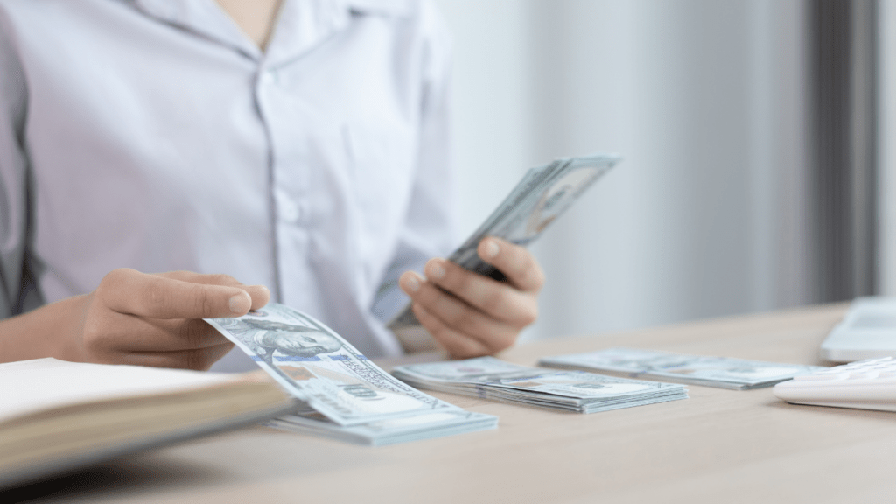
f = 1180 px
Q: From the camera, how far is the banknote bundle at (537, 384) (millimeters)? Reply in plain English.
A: Depth: 582 millimetres.
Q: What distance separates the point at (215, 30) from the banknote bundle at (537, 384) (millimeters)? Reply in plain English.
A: That's roughly 404 millimetres.
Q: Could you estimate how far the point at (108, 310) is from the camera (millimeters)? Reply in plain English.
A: Roughly 575 millimetres from the viewpoint.
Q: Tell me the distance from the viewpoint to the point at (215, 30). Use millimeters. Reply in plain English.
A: I'd say 845 millimetres.
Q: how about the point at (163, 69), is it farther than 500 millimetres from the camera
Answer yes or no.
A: yes
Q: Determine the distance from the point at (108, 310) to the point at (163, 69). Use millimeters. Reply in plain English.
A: roughly 302 millimetres
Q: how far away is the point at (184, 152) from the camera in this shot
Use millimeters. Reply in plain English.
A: I'd estimate 824 millimetres.
